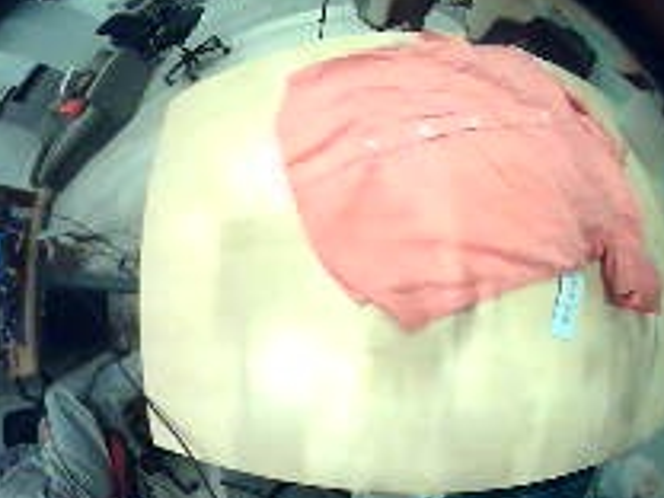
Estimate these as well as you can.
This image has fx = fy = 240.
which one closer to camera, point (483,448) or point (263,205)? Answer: point (483,448)
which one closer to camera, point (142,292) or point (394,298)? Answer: point (394,298)
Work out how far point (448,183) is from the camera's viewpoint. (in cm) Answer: 28.3cm
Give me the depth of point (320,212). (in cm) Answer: 30.2cm
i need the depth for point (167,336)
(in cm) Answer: 31.0cm
